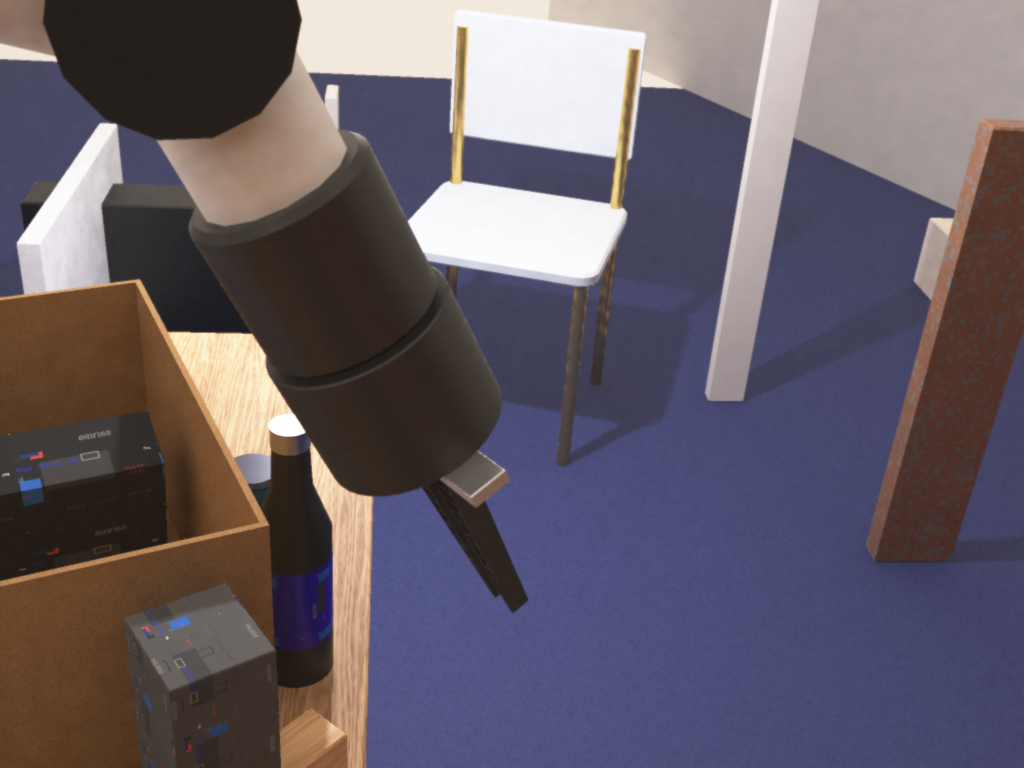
The vector from the point at (x=111, y=389) to the bottle @ (x=298, y=560) has a length of 333mm.
The Euclidean distance from the point at (x=681, y=344) to the point at (x=442, y=509) measures 2673mm.
A string stretched from the point at (x=13, y=416) to the point at (x=529, y=405) would measure 1796mm.
Looking at the point at (x=111, y=389) and the bottle @ (x=298, y=560), the camera sits closer to the bottle @ (x=298, y=560).
The depth of the point at (x=166, y=370) is 1003mm.
The estimated depth of the point at (x=442, y=509) from the camera is 508mm.
